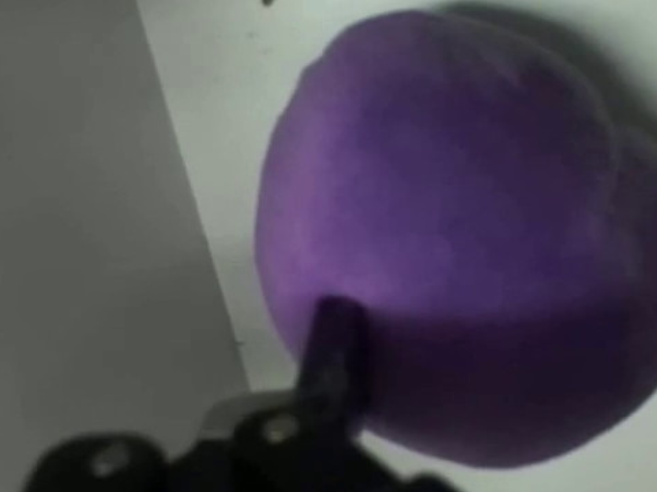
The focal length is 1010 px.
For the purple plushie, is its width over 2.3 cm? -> Yep.
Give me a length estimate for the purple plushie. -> 7.5 cm.
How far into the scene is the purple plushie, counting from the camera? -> 14.5 cm.
